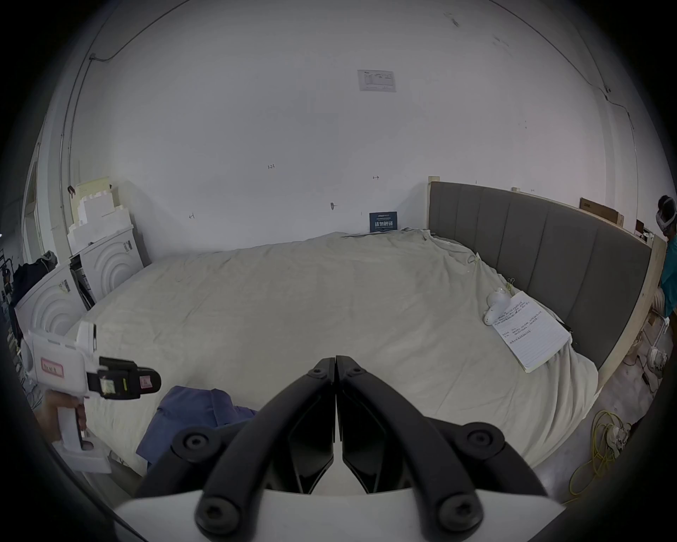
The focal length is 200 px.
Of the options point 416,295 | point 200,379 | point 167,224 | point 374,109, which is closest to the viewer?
point 200,379

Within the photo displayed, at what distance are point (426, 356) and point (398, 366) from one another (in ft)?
0.210

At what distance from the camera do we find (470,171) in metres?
1.082

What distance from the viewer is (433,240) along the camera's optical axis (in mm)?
867

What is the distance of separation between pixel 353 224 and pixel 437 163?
68.8cm

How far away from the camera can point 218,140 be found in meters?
0.933

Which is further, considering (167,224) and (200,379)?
(167,224)

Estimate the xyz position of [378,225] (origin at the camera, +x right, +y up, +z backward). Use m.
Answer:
(0.250, 0.293, -1.233)

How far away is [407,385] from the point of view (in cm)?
31.6

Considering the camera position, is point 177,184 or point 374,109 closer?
point 374,109

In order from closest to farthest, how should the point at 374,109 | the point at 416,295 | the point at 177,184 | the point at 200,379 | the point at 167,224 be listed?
the point at 200,379 → the point at 416,295 → the point at 374,109 → the point at 177,184 → the point at 167,224

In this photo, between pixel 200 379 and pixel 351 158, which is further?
pixel 351 158

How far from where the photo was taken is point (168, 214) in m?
1.097

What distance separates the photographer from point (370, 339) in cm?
42.8

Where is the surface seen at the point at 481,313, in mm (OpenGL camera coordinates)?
(377, -110, -439)

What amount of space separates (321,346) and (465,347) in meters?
0.321

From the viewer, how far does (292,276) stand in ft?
2.383

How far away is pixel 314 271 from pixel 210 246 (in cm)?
96.3

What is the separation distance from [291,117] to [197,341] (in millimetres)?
1195

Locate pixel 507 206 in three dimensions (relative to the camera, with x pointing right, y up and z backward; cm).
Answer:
(53.9, 20.7, -47.2)

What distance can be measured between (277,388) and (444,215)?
39.83 inches

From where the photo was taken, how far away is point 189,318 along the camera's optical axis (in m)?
0.515

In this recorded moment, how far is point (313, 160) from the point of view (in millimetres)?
1046
